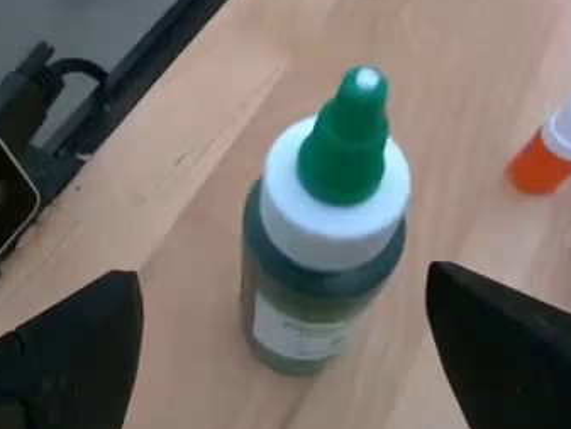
Measured at the fingertips, my distance to the small bottle at <568, 138> is 13 centimetres.
